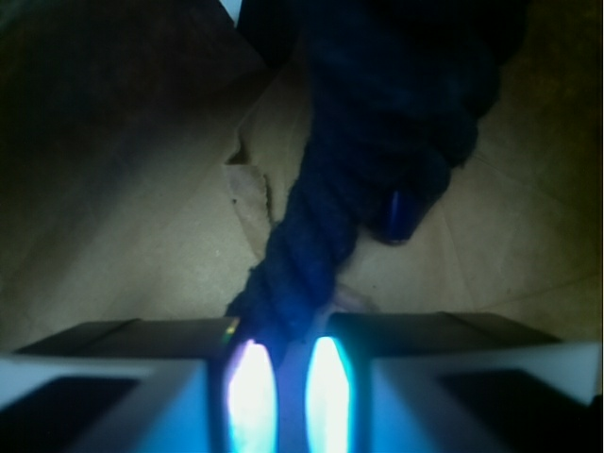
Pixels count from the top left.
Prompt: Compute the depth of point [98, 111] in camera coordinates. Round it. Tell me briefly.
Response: Roughly 0.07 m from the viewpoint.

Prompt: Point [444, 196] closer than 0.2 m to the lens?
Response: Yes

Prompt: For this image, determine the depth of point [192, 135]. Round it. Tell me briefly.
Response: 0.08 m or so.

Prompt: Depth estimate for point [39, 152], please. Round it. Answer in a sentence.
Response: It's about 0.07 m away.

